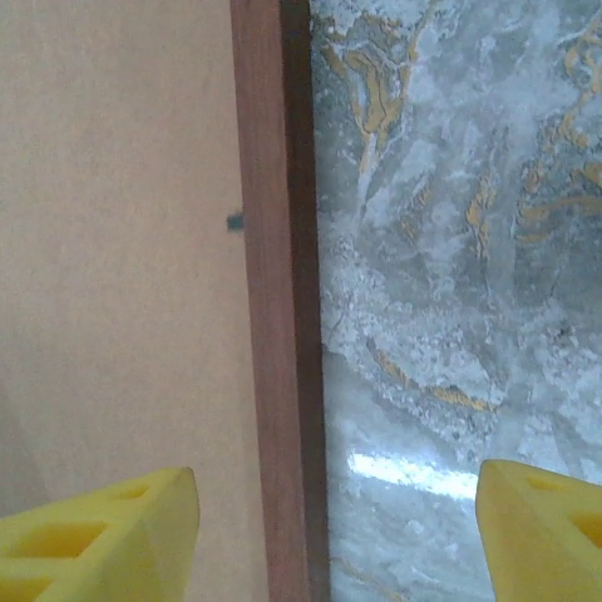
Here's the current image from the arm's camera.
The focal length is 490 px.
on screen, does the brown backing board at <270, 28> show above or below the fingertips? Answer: The brown backing board at <270, 28> appears above the fingertips in the picture.
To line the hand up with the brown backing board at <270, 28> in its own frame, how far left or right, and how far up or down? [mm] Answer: Move 16 millimetres left and 82 millimetres up.
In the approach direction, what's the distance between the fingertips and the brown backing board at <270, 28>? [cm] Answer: 6.9 centimetres from the fingertips.
